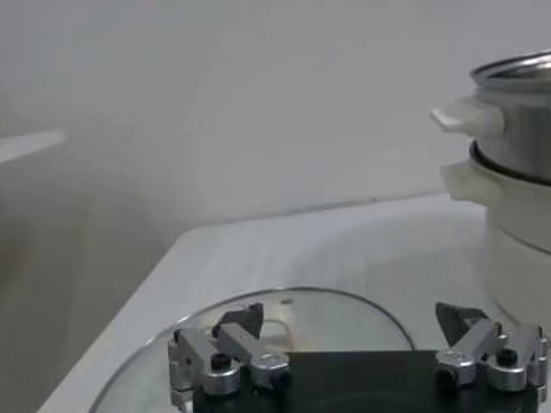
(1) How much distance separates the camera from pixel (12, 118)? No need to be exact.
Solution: Roughly 756 mm.
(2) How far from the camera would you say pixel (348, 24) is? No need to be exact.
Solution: Roughly 636 mm.
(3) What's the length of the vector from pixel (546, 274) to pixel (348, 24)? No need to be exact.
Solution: Roughly 471 mm.
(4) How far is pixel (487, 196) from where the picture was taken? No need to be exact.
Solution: Roughly 344 mm.
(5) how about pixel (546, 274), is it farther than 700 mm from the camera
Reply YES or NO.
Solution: NO.
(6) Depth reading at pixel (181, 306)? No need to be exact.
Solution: Roughly 530 mm.
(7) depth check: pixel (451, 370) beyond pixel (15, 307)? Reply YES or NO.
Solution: NO.
